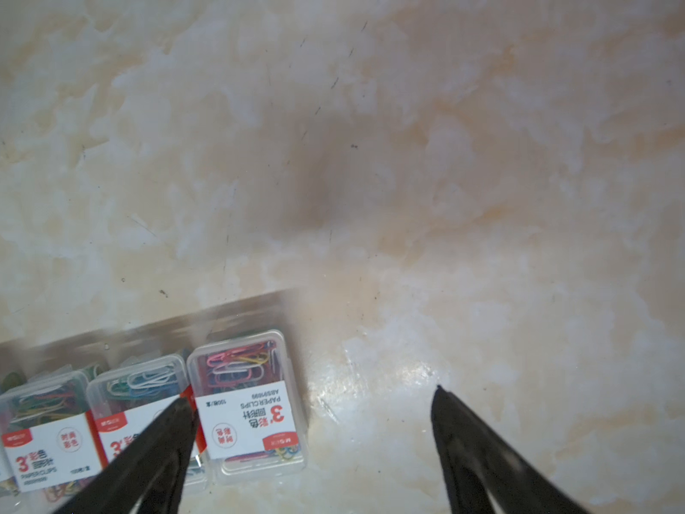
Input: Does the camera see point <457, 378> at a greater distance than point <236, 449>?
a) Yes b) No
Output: a
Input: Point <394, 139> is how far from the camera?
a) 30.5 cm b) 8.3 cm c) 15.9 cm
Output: c
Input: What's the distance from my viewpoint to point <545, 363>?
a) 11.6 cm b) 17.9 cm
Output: b
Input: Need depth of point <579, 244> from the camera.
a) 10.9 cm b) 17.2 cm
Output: b
